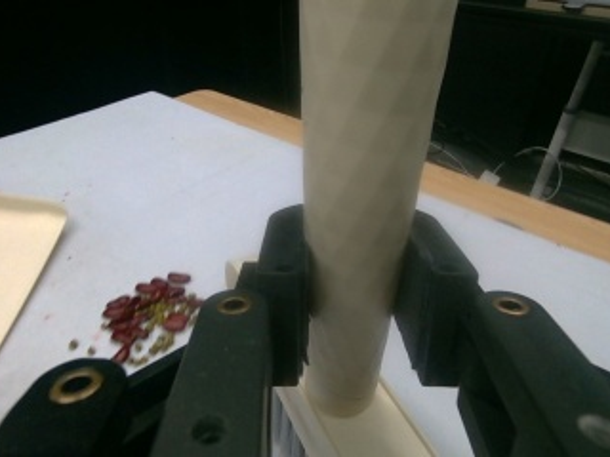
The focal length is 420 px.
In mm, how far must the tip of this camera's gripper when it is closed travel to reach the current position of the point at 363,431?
61

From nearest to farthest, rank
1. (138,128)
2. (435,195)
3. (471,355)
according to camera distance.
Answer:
(471,355) → (435,195) → (138,128)

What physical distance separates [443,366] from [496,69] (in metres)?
1.785

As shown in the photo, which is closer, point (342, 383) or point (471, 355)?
point (471, 355)

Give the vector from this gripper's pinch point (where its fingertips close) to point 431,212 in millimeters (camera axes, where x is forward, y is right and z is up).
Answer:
(276, 108, 22)

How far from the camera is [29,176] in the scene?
17.42 inches

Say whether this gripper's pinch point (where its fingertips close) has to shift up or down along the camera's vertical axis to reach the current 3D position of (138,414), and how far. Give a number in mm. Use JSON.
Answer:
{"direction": "down", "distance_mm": 22}

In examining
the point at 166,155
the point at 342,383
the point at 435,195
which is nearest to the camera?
the point at 342,383

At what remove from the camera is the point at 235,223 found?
0.376 m

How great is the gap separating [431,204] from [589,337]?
0.174 metres

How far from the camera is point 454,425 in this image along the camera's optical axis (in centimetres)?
22.7

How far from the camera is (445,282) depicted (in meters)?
0.074

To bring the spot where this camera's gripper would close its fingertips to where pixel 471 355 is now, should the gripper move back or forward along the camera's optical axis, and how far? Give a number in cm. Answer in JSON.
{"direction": "back", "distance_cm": 3.9}

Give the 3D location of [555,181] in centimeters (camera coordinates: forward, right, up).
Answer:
(146.4, 90.5, 16.9)

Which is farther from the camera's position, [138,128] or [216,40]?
[216,40]

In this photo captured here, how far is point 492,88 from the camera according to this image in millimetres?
1629

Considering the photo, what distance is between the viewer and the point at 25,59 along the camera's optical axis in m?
0.889

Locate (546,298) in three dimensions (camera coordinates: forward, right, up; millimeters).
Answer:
(302, 180, -52)

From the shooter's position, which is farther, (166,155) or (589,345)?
(166,155)

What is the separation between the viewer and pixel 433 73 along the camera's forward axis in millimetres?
62

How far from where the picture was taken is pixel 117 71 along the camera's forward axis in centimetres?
105.2

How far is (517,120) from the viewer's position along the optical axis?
1.577m

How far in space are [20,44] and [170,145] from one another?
0.642 meters

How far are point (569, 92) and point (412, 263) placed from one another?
1.620m

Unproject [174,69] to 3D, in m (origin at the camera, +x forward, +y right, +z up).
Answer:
(1.183, -0.370, 0.452)

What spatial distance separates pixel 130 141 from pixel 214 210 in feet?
0.612

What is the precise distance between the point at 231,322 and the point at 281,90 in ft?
5.027
